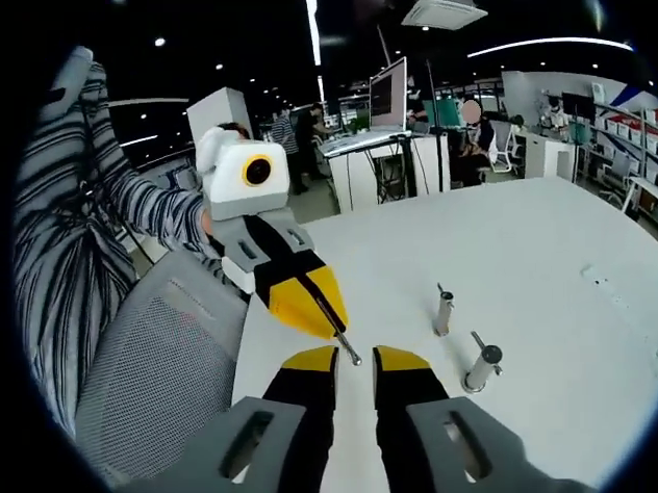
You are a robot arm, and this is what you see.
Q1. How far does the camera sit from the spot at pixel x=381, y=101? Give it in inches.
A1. 26.0 inches

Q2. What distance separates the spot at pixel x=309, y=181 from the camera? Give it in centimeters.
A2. 411.0 centimeters

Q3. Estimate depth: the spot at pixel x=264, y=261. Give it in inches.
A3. 6.1 inches

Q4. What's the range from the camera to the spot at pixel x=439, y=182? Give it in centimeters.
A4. 177.3 centimeters

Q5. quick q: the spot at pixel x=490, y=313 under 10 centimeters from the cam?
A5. nope

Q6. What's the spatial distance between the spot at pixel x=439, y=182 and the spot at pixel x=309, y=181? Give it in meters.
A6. 2.789 meters

